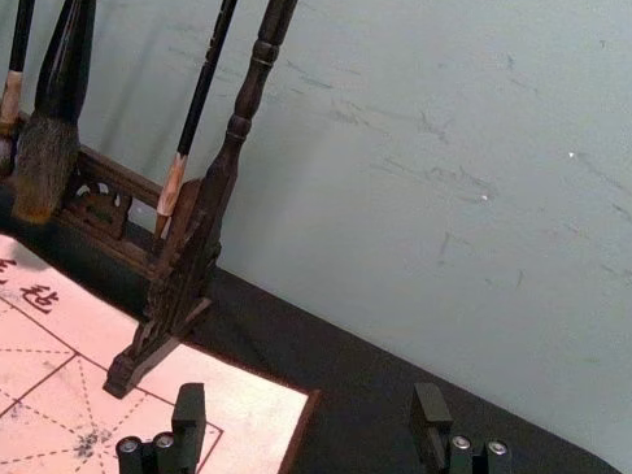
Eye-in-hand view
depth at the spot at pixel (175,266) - 11.1 in.
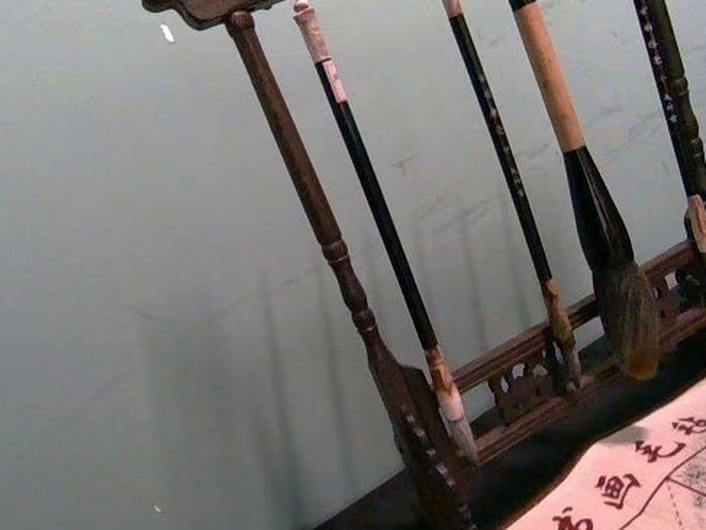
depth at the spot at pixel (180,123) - 13.7 in.
